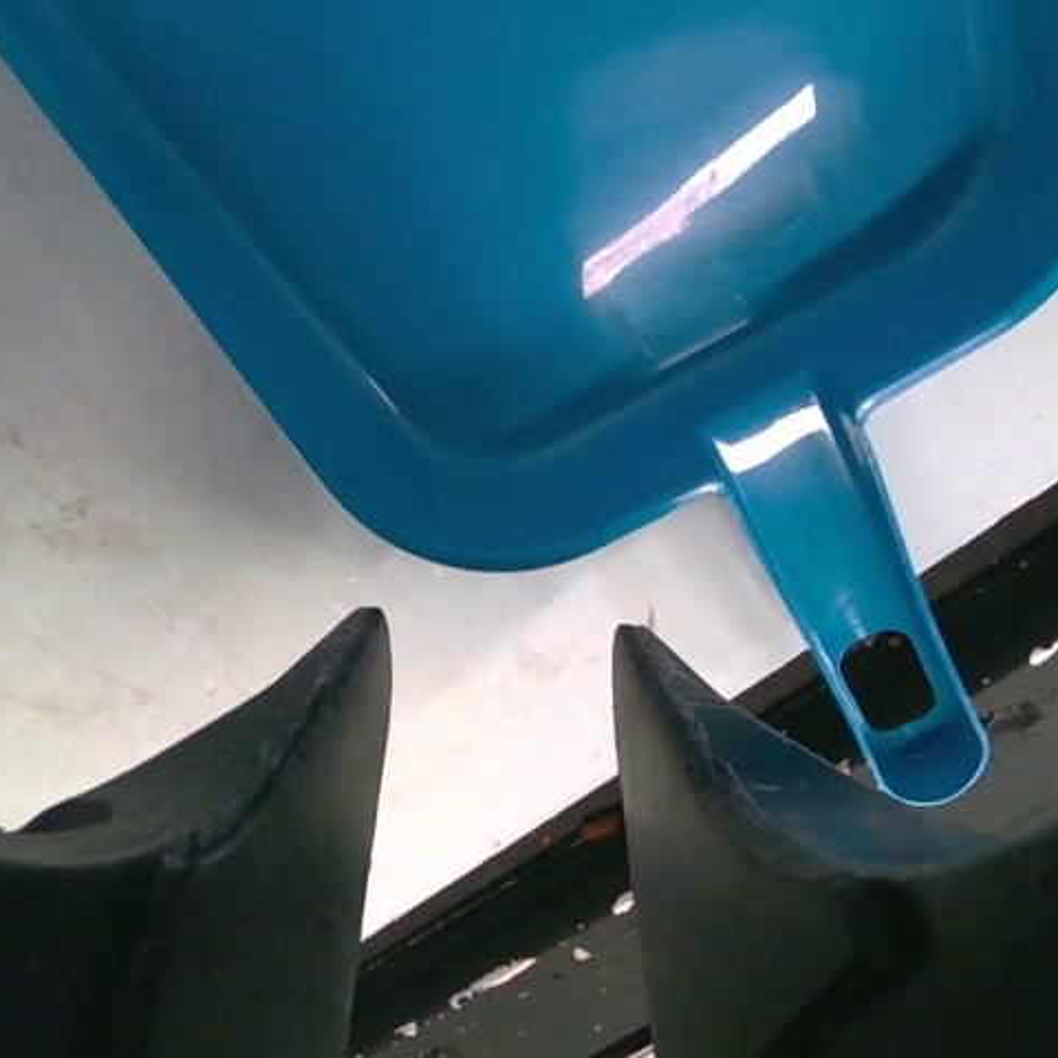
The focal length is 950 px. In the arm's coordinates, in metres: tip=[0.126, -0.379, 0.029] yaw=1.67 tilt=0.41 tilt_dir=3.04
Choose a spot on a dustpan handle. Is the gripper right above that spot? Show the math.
Dustpan handle: at (801, 479)
Going straight down, the gripper lands at: (486, 582)
Error right in the image: about 0.044 m
Error up in the image: about 0.028 m
Image right, in the arm's axes = (cos(yaw), sin(yaw)) = (cos(1.67), sin(1.67)) = (-0.099, 0.995)
Image up, in the arm's axes = (-sin(yaw), cos(yaw)) = (-0.995, -0.099)
Move = error right * image right + error up * image up = 0.044 * (-0.099, 0.995) + 0.028 * (-0.995, -0.099) = (-0.032, 0.041) m
Target = tip + move = (0.126, -0.379) + (-0.032, 0.041) = (0.094, -0.338) m
Distance to move = sqrt((-0.032)^2 + 0.041^2) = 0.052 m
Lined up (within 0.02 m)? 0.052 >= 0.02, so no
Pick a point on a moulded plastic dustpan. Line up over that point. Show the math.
Moulded plastic dustpan: at (574, 243)
Going straight down, the gripper lands at: (486, 582)
Error right in the image: about 0.014 m
Error up in the image: about 0.059 m
Image right, in the arm's axes = (cos(yaw), sin(yaw)) = (cos(1.67), sin(1.67)) = (-0.099, 0.995)
Image up, in the arm's axes = (-sin(yaw), cos(yaw)) = (-0.995, -0.099)
Move = error right * image right + error up * image up = 0.014 * (-0.099, 0.995) + 0.059 * (-0.995, -0.099) = (-0.060, 0.008) m
Target = tip + move = (0.126, -0.379) + (-0.060, 0.008) = (0.066, -0.371) m
Distance to move = sqrt((-0.060)^2 + 0.008^2) = 0.061 m
Already lined up (within 0.02 m)? 0.061 >= 0.02, so no
